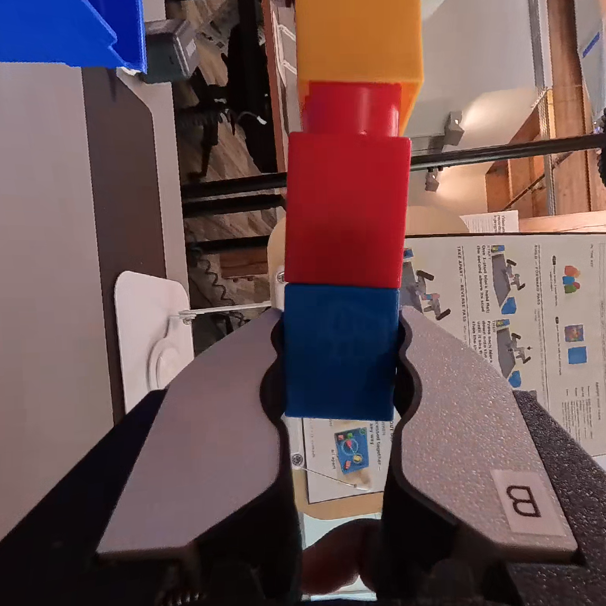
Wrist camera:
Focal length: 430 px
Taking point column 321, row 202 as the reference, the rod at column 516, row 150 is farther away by 1341 millimeters.
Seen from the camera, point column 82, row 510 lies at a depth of 69 millimeters.
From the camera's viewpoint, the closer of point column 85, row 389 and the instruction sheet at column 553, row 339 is point column 85, row 389.
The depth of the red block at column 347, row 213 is 111 millimeters.
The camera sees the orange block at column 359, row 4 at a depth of 110 millimeters.
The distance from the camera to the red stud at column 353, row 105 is 111 millimeters.
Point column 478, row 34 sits 4622 millimeters from the camera.
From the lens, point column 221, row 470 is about 74 millimeters away.
